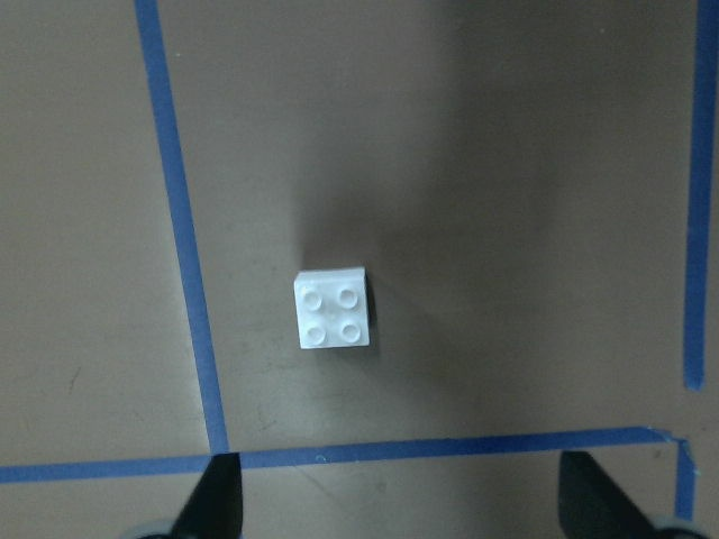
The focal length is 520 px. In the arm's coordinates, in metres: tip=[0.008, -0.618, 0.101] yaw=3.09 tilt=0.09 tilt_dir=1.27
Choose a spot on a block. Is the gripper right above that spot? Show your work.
Block: pixel (335, 309)
Spot straight below the gripper: (393, 347)
Error right in the image ≈ -0.026 m
Error up in the image ≈ 0.026 m
Image right, in the arm's axes = (cos(yaw), sin(yaw)) = (cos(3.09), sin(3.09)) = (-0.999, 0.052)
Image up, in the arm's axes = (-sin(yaw), cos(yaw)) = (-0.052, -0.999)
Move = error right · image right + error up · image up = -0.026 · (-0.999, 0.052) + 0.026 · (-0.052, -0.999) = (0.025, -0.027) m
New position = tip + move = (0.008, -0.618) + (0.025, -0.027) = (0.033, -0.645) m
Length of the move = √(0.025² + (-0.027)²) = 0.037 m
Lined up (within 0.02 m)? 0.037 ≥ 0.02, so no
